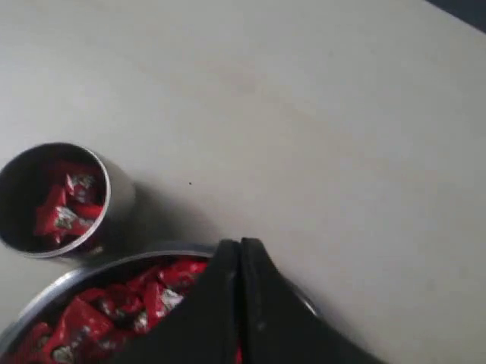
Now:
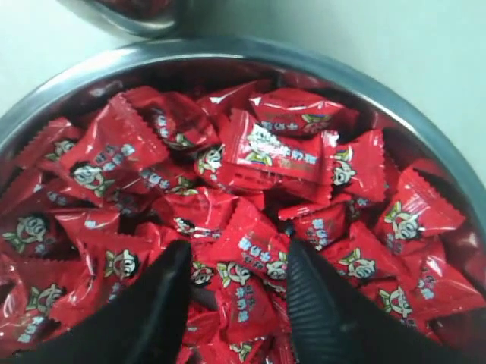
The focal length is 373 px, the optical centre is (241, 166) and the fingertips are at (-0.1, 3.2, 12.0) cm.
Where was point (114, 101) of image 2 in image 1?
[73, 302]
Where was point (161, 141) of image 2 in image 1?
[107, 318]
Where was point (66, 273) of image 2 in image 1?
out of view
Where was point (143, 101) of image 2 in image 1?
[91, 297]
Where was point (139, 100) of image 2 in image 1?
[89, 297]
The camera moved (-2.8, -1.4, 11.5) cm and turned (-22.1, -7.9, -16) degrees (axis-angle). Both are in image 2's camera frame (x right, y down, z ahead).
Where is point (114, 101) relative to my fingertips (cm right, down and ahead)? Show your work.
Same point in image 1: (73, 302)
Lens distortion: small, but the point shifts too little to triangulate reliably
Estimated depth ≈ 14.2 cm
Right of the camera = (x - centre x) × depth / focal length = (114 - 241) × 14.2 / 373 = -4.8 cm
Down from the camera = (y - centre y) × depth / focal length = (101 - 166) × 14.2 / 373 = -2.5 cm
From the fingertips = (right, down, depth) - fingertips = (-4.8, -2.5, 14.2) - (-0.1, 3.2, 12.0) = (-4.7, -5.7, 2.2) cm
Would closing now pinch that exact spot? no
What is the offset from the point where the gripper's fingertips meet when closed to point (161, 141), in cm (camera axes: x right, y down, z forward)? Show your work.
Same point in image 1: (107, 318)
Lens distortion: small
With the camera's turn undone = (107, 318) rotated by (22.1, 7.9, 16) degrees = (155, 134)
Parallax in y = 134 - 141 = -7 px, too small to triangulate
Estimated depth ≈ 15.0 cm
Right of the camera = (x - centre x) × depth / focal length = (161 - 241) × 15.0 / 373 = -3.2 cm
Down from the camera = (y - centre y) × depth / focal length = (141 - 166) × 15.0 / 373 = -1.0 cm
From the fingertips = (right, down, depth) - fingertips = (-3.2, -1.0, 15.0) - (-0.1, 3.2, 12.0) = (-3.1, -4.2, 3.0) cm
Would closing now pinch that exact spot? no
